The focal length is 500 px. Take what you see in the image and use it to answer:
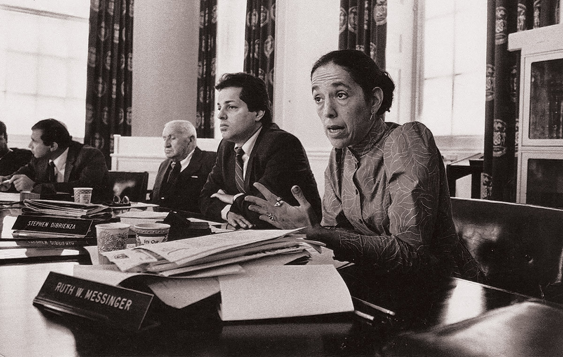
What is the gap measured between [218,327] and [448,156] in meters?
2.88

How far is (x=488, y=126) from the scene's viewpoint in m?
2.81

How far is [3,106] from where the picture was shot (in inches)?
194

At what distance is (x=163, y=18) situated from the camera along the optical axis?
5.60 m

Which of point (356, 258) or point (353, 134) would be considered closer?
point (356, 258)

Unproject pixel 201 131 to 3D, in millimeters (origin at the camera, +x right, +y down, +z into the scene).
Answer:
(-874, -516, 5508)

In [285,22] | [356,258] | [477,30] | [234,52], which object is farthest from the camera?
[234,52]

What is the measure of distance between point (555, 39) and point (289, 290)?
84.6 inches

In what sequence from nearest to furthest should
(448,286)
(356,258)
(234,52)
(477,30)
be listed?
(448,286) < (356,258) < (477,30) < (234,52)

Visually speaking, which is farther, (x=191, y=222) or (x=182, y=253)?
(x=191, y=222)

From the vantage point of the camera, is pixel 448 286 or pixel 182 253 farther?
pixel 448 286

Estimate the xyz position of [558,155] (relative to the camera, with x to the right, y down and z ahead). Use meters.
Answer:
(1.28, -0.11, 2.32)

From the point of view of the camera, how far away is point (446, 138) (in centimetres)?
338

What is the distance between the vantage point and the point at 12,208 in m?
2.13

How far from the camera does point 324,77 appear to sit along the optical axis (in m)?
1.48

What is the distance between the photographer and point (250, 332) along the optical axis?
0.63 metres

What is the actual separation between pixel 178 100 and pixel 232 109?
3.38 meters

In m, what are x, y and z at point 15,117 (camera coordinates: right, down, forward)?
(-2.64, -0.61, 4.96)

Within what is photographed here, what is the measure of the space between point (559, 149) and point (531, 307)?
5.95ft

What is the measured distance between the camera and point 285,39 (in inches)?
179

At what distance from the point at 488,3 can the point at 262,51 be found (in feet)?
7.47

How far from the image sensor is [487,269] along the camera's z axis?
47.7 inches

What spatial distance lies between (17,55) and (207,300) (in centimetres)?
515
